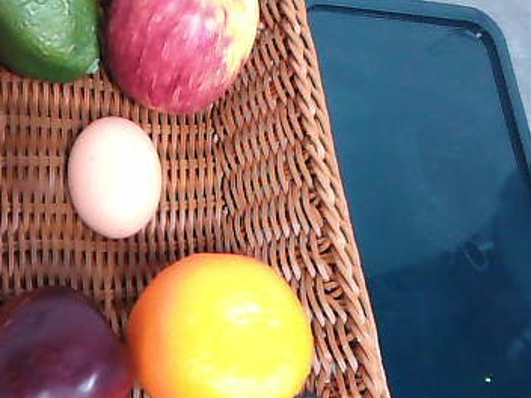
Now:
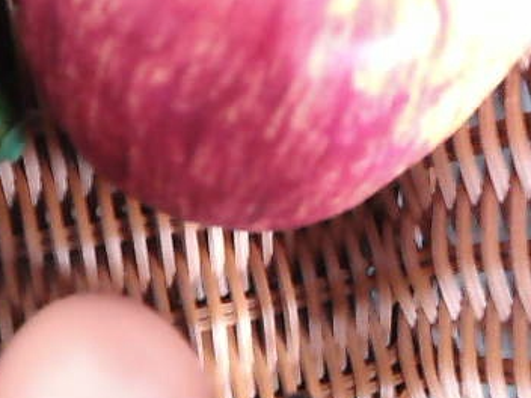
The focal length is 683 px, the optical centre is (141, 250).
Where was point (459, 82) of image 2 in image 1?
[233, 40]
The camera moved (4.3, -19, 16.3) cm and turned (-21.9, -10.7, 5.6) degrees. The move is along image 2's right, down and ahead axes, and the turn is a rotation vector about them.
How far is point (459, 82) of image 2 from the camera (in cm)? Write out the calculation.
Same point in image 1: (233, 40)
Lens distortion: small
With the camera's turn undone = (233, 40) rotated by (21.9, 10.7, -5.6) degrees = (366, -343)
Disparity in y = -343 - 82 = -425 px
Pixels from centre = -343 - 250 = -593 px
Depth = (focal length × move down - pixels from centre × move ahead) / disparity = (683 × (-19) - (-593) × 16.3) / (-425) = (-12977 - (-9665.9)) / (-425) = -3311.1 / (-425) = 7.8 cm
